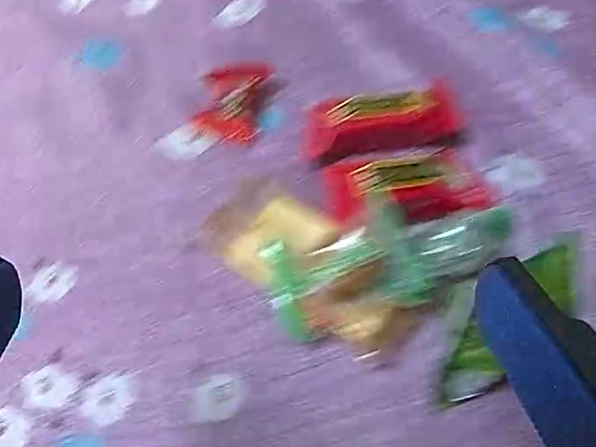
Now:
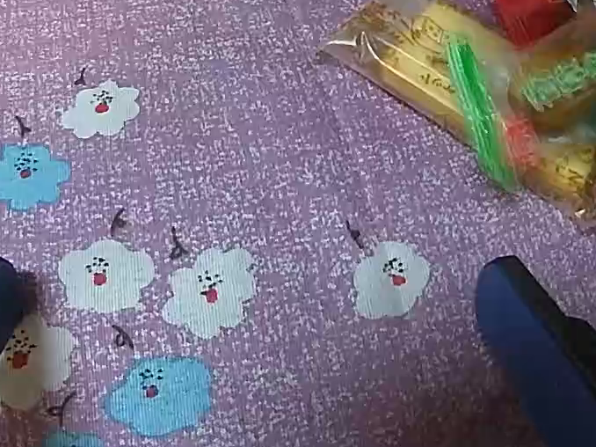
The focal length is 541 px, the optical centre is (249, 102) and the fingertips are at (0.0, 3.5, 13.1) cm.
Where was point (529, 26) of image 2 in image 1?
[348, 211]
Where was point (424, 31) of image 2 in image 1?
[264, 222]
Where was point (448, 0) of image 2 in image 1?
[291, 193]
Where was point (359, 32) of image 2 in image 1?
[212, 229]
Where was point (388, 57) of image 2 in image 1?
[237, 245]
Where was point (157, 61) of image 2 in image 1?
[89, 248]
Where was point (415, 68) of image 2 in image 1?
[254, 252]
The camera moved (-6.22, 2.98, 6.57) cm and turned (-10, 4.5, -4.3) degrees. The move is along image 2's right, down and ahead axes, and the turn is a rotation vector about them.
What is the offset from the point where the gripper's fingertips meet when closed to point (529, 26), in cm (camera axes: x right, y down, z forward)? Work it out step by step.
Match in image 1: (348, 211)
Lens distortion: too large to triangulate
Estimated depth ~ 14.2 cm
Right of the camera ~ 8.2 cm
Down from the camera ~ -2.2 cm
Offset = (right, down, depth) - fingertips = (8.2, -2.2, 14.2) - (0.0, 3.5, 13.1) = (8.2, -5.7, 1.1) cm
Between the fingers? no
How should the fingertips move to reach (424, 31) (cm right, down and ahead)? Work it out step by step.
Match in image 1: (264, 222)
Lens distortion: small
Corrected for the turn = (264, 222) rotated by (10, -4.5, 4.3) degrees = (216, 125)
Shift in x = 216 - 424 = -208 px
Pixels from centre = 216 - 249 = -33 px
Depth = (focal length * move right - pixels from centre * move ahead) / shift = (541 * (-6.22) - (-33) * 6.57) / (-208) = (-3365.02 - (-216.81)) / (-208) = -3148.21 / (-208) = 15.1 cm
Right of the camera ~ 5.1 cm
Down from the camera ~ -2.1 cm
Offset = (right, down, depth) - fingertips = (5.1, -2.1, 15.1) - (0.0, 3.5, 13.1) = (5.1, -5.6, 2.0) cm
Between the fingers? no
